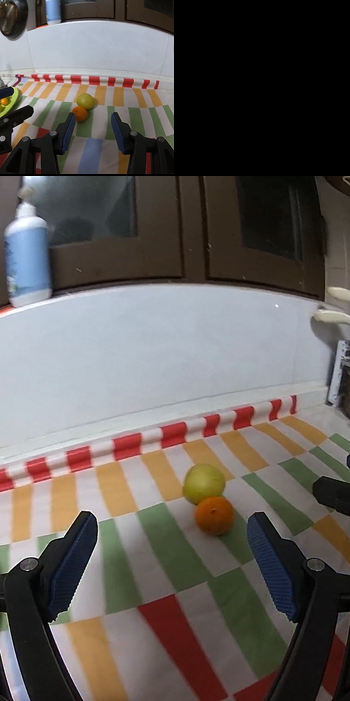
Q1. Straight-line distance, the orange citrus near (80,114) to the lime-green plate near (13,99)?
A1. 28.5 cm

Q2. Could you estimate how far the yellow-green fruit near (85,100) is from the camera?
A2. 26.5 cm

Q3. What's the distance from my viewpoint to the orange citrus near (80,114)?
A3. 23.8 cm

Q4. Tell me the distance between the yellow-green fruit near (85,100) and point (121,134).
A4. 19.4 cm

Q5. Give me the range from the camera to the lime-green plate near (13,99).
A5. 30.8 cm

